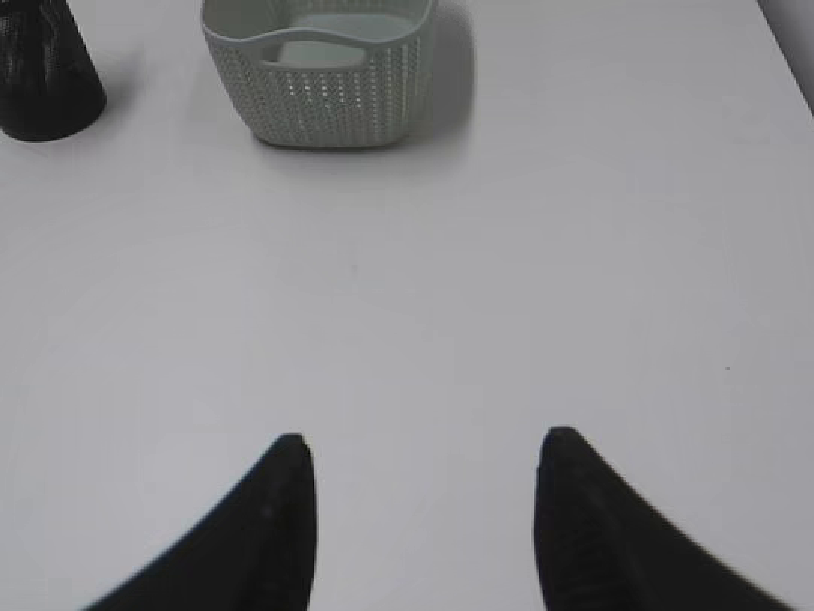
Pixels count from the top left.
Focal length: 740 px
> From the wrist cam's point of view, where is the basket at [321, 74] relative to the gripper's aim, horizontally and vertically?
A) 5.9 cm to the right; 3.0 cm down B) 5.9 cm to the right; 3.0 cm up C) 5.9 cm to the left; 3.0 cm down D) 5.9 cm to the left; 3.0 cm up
D)
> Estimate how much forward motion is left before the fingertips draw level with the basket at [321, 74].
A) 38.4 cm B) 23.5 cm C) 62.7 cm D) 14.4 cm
A)
